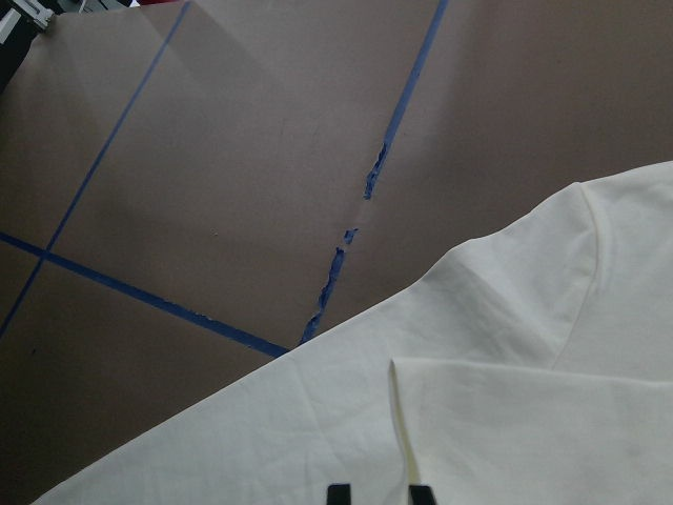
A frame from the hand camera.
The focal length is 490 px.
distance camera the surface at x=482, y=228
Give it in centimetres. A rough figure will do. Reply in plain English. From where the picture was taken, the surface at x=482, y=228 is about 35 centimetres away.
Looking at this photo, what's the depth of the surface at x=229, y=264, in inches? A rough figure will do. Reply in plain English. The estimated depth of the surface at x=229, y=264 from the camera is 18 inches.
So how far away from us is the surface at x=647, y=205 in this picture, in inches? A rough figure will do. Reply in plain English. The surface at x=647, y=205 appears at a camera distance of 12 inches.
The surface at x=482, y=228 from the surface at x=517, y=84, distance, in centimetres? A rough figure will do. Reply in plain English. Measured in 3D, the distance from the surface at x=482, y=228 to the surface at x=517, y=84 is 13 centimetres.
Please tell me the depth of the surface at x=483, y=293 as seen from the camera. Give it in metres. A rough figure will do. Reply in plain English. The surface at x=483, y=293 appears at a camera distance of 0.33 metres.
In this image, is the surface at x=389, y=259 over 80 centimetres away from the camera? no
